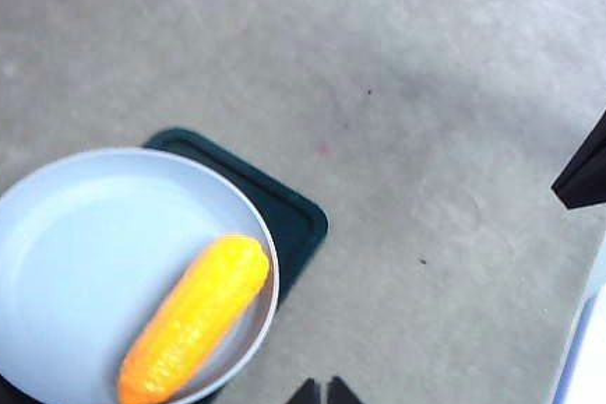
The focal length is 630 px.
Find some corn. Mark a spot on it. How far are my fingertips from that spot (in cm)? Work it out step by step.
Where the fingertips would meet: at (329, 395), depth ≈ 12.3 cm
Corn: at (219, 284), depth ≈ 42.6 cm
Forward = object depth − fingertip depth = 42.6 − 12.3 = 30.3 cm
Right of the fingertips ≈ -7.2 cm
Down from the fingertips ≈ -0.2 cm
Total distance = √(forward² + right² + down²) = √(30.3² + (-7.2)² + (-0.2)²) = 31.1 cm
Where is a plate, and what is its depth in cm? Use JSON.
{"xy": [88, 241], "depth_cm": 46.9}
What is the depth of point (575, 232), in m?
0.573
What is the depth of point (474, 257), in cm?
53.5
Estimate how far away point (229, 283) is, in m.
0.429
